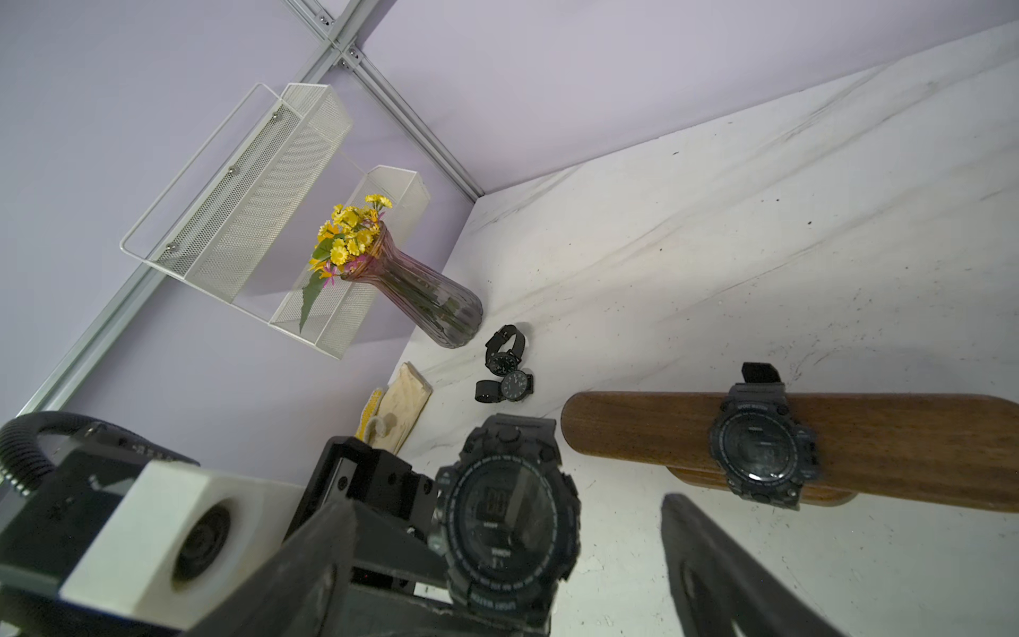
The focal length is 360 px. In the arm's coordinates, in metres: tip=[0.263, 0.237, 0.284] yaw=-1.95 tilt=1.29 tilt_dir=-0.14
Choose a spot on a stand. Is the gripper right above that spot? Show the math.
Stand: pixel (635, 425)
Spot straight below the gripper: (569, 540)
Gap right in the picture ≈ -0.018 m, after correcting for the viewing angle (in raw pixels, the point is right of the landing spot)
Gap up in the picture ≈ 0.097 m
Picture right, in the arm's axes = (cos(yaw), sin(yaw)) = (cos(-1.95), sin(-1.95)) = (-0.370, -0.929)
Picture up, in the arm's axes = (-sin(yaw), cos(yaw)) = (0.929, -0.370)
Move = gap right × picture right + gap up × picture up = -0.018 × (-0.370, -0.929) + 0.097 × (0.929, -0.370) = (0.097, -0.019) m
New position = tip + move = (0.263, 0.237) + (0.097, -0.019) = (0.360, 0.218) m
Distance to move = √(0.097² + (-0.019)²) = 0.099 m
Lined up (within 0.02 m)? 0.099 ≥ 0.02, so no
